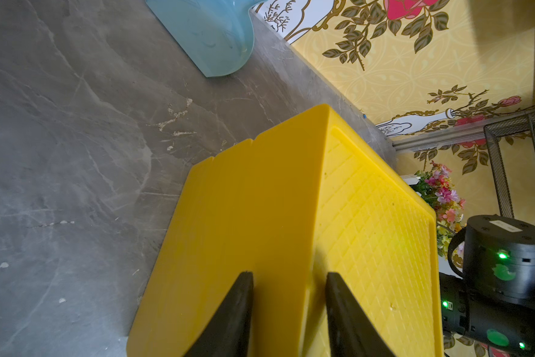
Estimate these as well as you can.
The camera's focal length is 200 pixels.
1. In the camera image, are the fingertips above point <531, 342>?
yes
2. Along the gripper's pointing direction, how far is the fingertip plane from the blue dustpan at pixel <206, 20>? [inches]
11.9
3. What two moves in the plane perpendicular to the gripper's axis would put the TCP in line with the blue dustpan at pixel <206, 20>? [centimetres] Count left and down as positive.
(+11.8, -13.7)
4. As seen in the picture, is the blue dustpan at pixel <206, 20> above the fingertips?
yes
